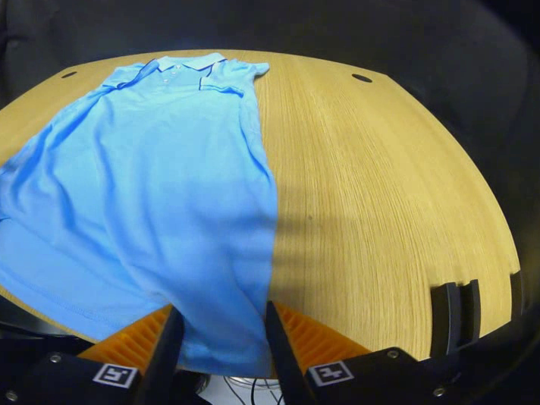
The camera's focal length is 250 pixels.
The actual distance between the table @ (384,193) and the shirt @ (142,184) is close to twenty-three centimetres.
Out of the shirt @ (142,184) and the table @ (384,193), the one further from the camera is the table.
Between the spot at pixel (145,362) and the spot at pixel (154,290), the greater distance from the camera belongs to the spot at pixel (154,290).
The depth gap between the spot at pixel (259,319) and the farther spot at pixel (255,69) is twenty-eight centimetres.
Along the optical axis, the spot at pixel (124,36) lies beyond the spot at pixel (99,227) by thirty-two centimetres.
The image puts the spot at pixel (186,59) at a depth of forty-six centimetres.
The 3D distance between the spot at pixel (259,319) and the spot at pixel (145,362) comes to eight centimetres.
